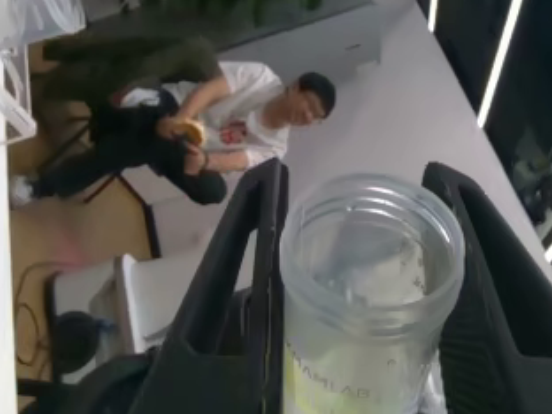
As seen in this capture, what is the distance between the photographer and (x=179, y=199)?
3809 mm

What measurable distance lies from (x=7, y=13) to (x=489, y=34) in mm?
5760

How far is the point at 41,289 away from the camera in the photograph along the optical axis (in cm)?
199.1

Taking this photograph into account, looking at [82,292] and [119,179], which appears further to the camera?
[119,179]

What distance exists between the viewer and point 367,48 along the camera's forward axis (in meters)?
3.56

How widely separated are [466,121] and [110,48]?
2.21 m

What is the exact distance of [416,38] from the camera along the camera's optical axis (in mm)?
3935

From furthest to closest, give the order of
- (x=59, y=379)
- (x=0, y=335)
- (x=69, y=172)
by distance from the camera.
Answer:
(x=69, y=172), (x=59, y=379), (x=0, y=335)

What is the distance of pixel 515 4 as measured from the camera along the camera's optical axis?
4793mm

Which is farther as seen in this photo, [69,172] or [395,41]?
[395,41]

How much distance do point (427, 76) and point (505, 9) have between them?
184.2 cm

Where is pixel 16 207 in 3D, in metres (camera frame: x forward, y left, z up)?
(1.969, 0.863, -0.003)

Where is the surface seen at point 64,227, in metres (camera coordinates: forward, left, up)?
(2.330, 0.835, -0.081)

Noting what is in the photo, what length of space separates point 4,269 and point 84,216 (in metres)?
2.29

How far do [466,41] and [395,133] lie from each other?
2.52 metres

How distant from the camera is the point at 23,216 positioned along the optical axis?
202.7cm

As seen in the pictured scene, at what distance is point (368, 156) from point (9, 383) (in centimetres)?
327.4

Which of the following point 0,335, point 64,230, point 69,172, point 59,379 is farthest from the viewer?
point 64,230

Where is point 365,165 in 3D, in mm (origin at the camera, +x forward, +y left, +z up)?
(3487, -550, 254)

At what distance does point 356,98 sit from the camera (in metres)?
3.71

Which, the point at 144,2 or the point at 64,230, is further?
the point at 144,2

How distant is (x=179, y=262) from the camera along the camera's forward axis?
2064 mm

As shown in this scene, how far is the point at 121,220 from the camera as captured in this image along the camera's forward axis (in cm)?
307.7
